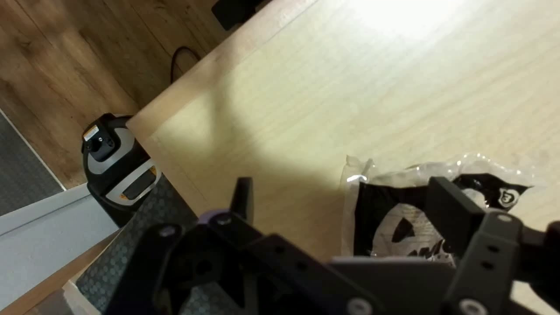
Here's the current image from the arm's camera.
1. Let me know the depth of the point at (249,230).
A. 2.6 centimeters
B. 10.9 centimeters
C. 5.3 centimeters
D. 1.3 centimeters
B.
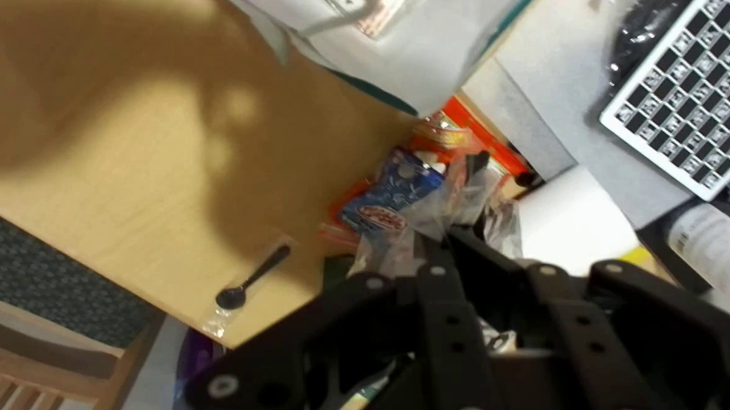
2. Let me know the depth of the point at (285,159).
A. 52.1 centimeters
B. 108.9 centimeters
A.
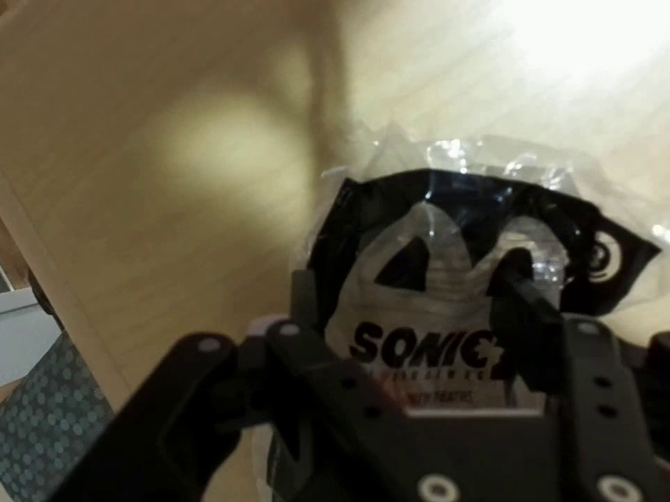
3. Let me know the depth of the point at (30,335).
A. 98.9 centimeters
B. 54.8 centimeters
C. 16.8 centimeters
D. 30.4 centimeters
A.
